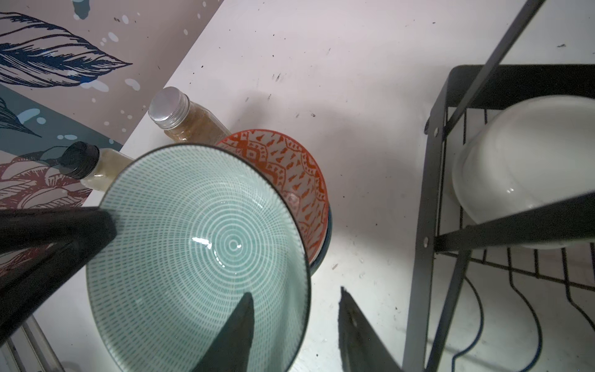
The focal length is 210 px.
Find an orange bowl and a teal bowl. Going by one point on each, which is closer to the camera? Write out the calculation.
Orange bowl: pixel (277, 155), depth ≈ 18.8 cm
Teal bowl: pixel (207, 243), depth ≈ 13.8 cm
Comparison: 13.8 < 18.8
Closer to the camera: teal bowl
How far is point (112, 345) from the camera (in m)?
0.103
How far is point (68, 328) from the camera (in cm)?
29.8
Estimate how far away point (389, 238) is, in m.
0.227
